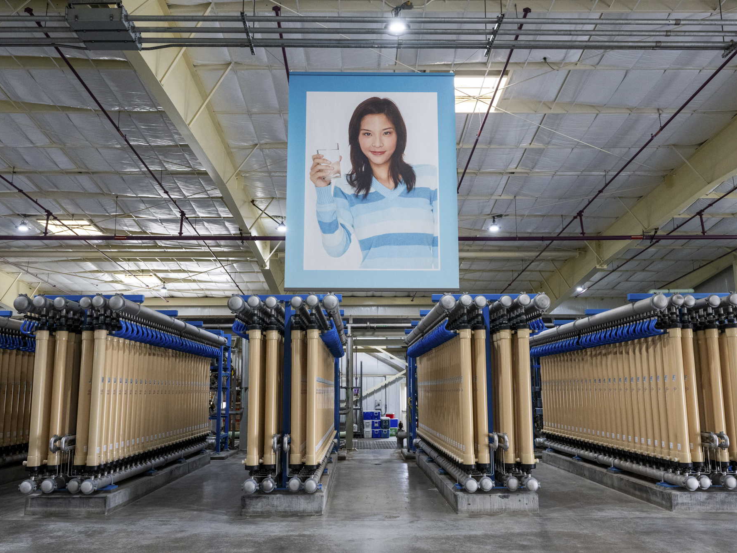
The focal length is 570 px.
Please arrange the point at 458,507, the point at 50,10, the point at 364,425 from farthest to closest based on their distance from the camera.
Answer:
the point at 364,425
the point at 50,10
the point at 458,507

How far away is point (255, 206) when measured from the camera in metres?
18.5

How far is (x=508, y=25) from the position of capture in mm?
10134

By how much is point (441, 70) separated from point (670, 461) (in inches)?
327

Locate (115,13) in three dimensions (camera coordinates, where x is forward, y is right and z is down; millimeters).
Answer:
(7723, -3416, -3546)

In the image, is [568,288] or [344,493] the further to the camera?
[568,288]

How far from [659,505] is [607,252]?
1356cm

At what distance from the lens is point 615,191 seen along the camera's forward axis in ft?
57.9

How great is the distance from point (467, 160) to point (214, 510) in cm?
1053

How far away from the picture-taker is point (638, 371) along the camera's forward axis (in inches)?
387

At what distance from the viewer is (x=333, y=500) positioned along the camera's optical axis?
9436 mm

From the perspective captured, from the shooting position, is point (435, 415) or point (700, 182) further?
point (700, 182)

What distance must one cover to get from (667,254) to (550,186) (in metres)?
8.98

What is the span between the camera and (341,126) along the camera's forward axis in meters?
8.60

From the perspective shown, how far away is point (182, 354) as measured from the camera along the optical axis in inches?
518

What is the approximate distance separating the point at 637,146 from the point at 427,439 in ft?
30.2

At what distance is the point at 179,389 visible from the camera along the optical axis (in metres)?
12.9

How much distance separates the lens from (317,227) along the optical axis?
8320mm

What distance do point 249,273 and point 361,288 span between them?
62.1 ft

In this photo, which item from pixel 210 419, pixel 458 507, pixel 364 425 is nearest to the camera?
pixel 458 507

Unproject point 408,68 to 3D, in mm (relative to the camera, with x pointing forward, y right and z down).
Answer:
(11548, 807, -4210)

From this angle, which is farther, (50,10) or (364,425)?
(364,425)

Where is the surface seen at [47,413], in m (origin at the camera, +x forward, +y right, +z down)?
(8.87, -4.96, 2.12)
